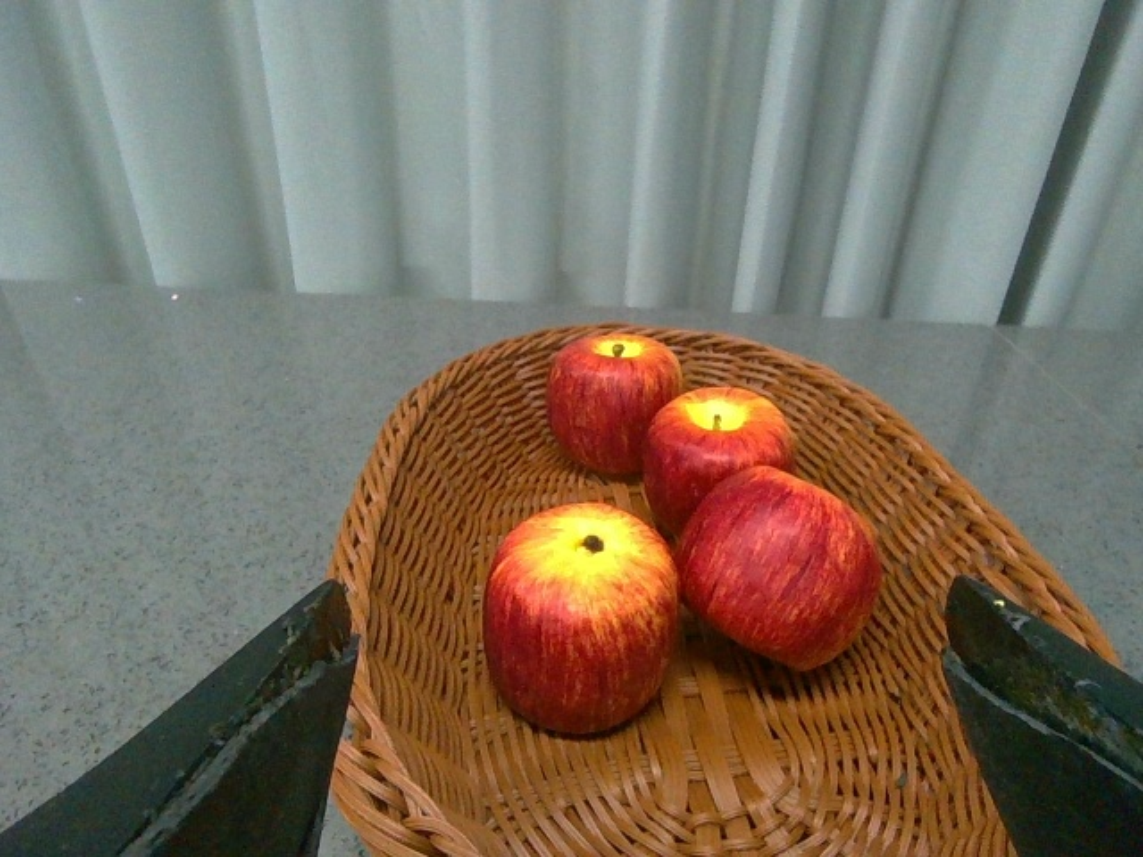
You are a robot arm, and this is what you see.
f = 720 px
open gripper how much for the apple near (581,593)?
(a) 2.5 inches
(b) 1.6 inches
(a)
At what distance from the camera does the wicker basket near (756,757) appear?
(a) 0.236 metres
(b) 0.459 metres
(a)
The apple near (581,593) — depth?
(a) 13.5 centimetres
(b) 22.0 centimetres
(b)
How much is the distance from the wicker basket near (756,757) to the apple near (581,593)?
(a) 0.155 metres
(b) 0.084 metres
(b)
